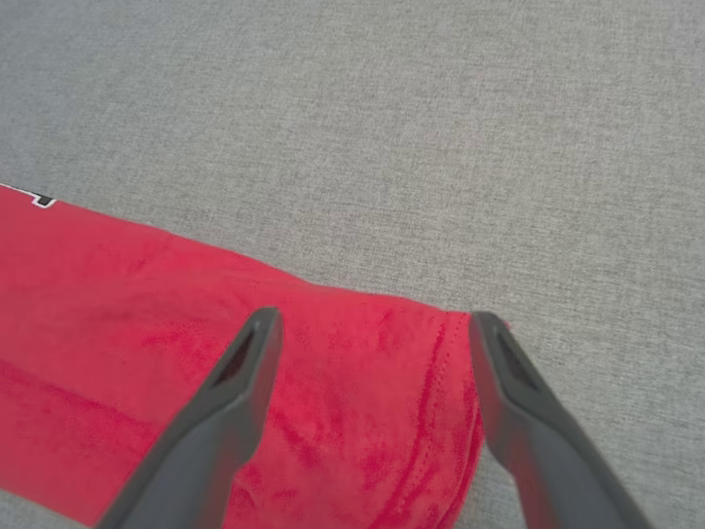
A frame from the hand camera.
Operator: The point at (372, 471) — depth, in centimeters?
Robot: It's 15.9 centimeters away.
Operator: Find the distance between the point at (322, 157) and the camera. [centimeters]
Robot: 23.0 centimeters.
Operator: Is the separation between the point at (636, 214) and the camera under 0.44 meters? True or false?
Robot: true
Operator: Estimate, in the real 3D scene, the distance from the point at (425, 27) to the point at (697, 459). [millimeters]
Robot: approx 225 millimeters
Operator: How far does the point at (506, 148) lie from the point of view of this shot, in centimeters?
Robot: 20.9 centimeters or so.
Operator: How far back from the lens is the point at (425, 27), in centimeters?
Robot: Estimated at 25.2 centimeters.
